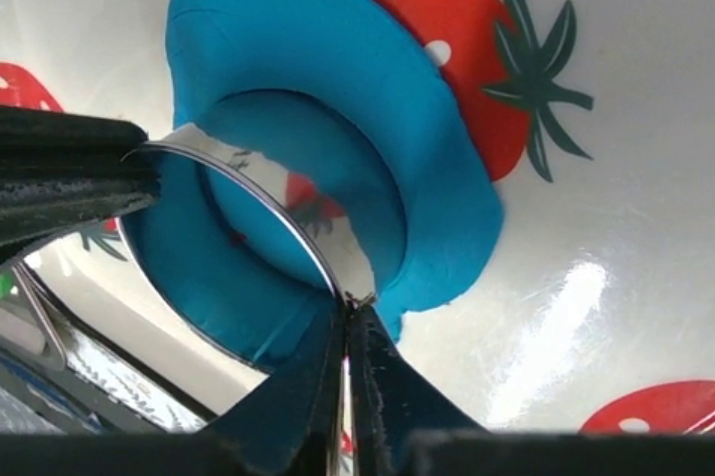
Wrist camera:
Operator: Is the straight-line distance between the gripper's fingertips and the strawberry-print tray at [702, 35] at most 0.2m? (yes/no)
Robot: yes
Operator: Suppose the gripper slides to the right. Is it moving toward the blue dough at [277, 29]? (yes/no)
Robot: no
